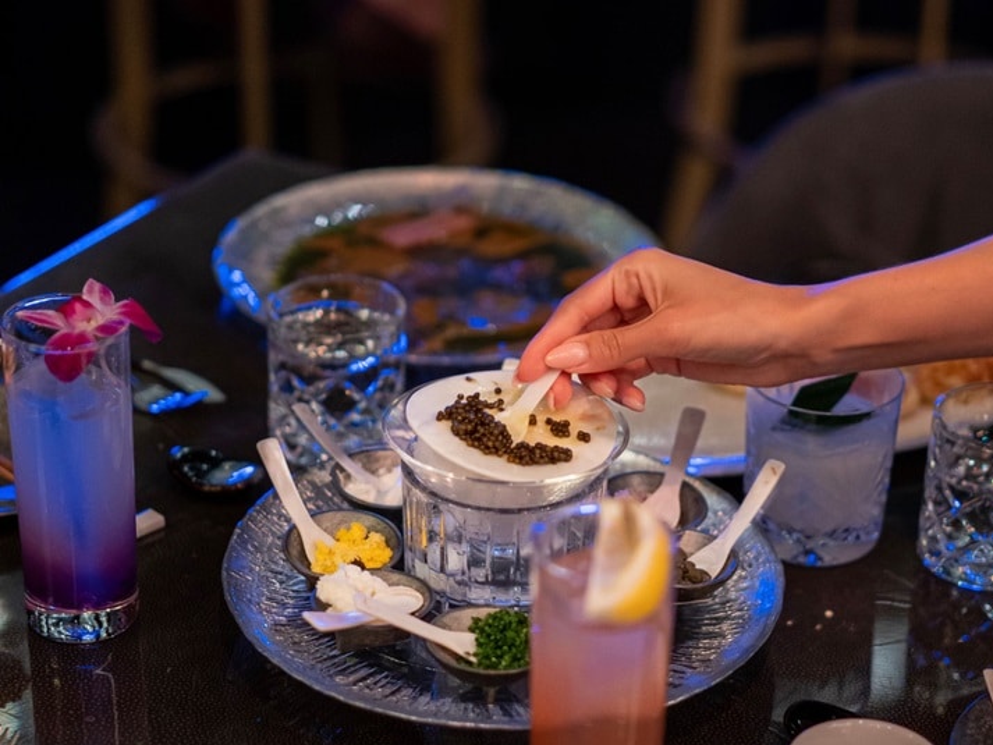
In this image, the depth of the large oval platter seen at (411, 660) is roughly 4 feet.
The surface at (738, 627) appears at a camera distance of 4 feet.
The large oval platter seen at (411, 660) and the plated food seen at (435, 249) are 2 feet apart.
Comparing the surface at (933, 521) and the surface at (818, 206), the more distant object is the surface at (818, 206).
